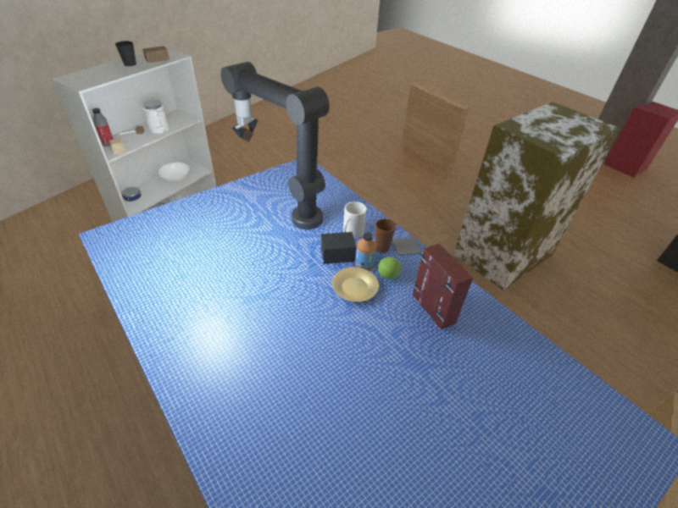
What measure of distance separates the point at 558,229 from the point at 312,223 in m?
1.73

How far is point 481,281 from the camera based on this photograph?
8.479 ft

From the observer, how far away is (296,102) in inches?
48.88

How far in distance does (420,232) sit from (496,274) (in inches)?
24.12

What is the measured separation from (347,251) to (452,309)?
40.4cm

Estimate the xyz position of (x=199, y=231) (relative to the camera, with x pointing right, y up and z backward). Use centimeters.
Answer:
(-51.8, 8.3, -153.7)

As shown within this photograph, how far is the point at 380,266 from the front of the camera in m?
1.37

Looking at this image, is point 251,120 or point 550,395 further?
point 251,120

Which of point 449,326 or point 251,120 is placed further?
point 251,120

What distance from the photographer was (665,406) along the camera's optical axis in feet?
5.28

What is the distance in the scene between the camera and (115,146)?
178.7 cm

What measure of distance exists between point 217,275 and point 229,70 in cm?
71.8

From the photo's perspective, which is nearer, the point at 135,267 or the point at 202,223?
the point at 135,267

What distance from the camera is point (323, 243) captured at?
141.0cm

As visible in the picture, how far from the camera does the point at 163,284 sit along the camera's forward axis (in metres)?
1.34

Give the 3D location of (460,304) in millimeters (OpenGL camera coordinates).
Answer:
(352, -146, -1198)

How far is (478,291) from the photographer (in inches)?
53.96
